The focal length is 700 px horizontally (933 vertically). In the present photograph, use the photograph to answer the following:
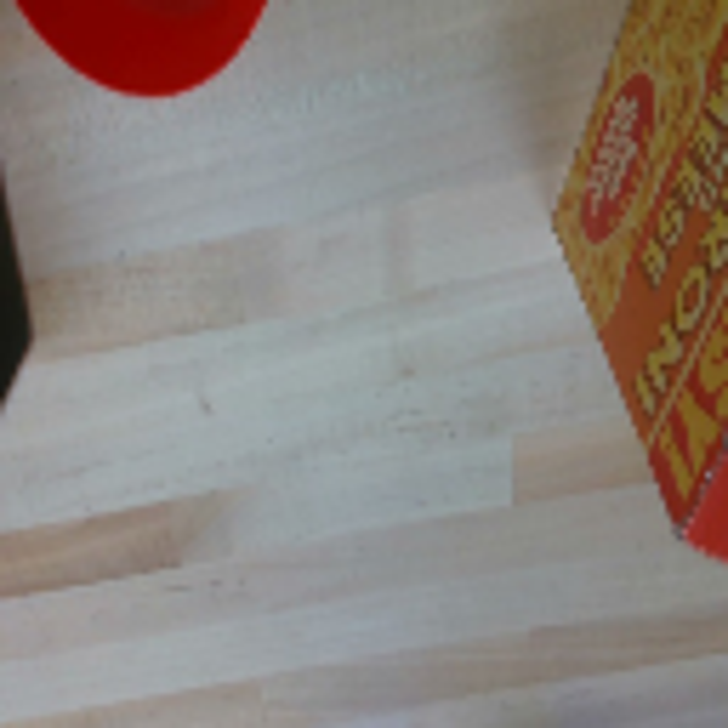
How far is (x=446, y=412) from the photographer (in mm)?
380

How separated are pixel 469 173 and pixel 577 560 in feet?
0.631

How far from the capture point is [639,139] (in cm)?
27.3

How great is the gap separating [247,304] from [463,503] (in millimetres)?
150

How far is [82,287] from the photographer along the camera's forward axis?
35.2cm

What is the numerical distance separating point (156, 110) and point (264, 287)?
0.079 m

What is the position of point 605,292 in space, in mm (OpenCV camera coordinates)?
(93, -20, 273)

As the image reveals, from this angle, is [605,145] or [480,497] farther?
[480,497]

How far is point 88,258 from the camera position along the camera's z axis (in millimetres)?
347

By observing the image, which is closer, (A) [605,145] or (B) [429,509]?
(A) [605,145]

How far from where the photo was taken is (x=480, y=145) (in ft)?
1.073

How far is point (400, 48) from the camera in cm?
31.1

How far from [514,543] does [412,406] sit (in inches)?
3.70

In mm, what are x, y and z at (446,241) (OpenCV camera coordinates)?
(40, -44, 344)

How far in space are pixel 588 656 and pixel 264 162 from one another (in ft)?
1.001

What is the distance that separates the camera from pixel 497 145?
1.073ft

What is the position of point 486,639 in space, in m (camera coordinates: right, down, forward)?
(0.076, 0.130, 0.441)

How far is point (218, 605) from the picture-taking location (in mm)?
429

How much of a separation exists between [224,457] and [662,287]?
242mm

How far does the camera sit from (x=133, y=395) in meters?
0.375
